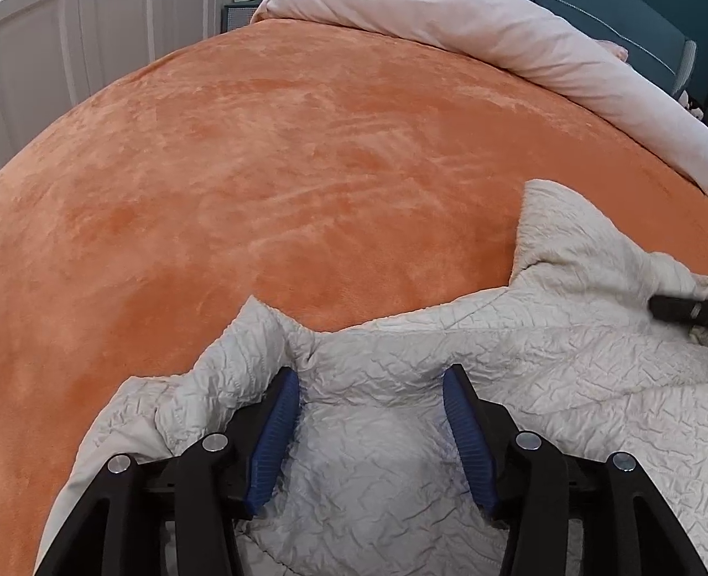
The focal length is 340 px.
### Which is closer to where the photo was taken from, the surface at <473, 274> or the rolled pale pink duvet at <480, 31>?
The surface at <473, 274>

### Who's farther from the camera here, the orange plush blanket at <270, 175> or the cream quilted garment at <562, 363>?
The orange plush blanket

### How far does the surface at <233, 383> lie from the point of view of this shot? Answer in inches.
3.8 inches

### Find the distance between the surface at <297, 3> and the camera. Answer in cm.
61.6 centimetres

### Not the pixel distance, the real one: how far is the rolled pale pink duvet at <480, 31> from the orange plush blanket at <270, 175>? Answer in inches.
27.4 inches

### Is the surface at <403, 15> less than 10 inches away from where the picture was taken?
No

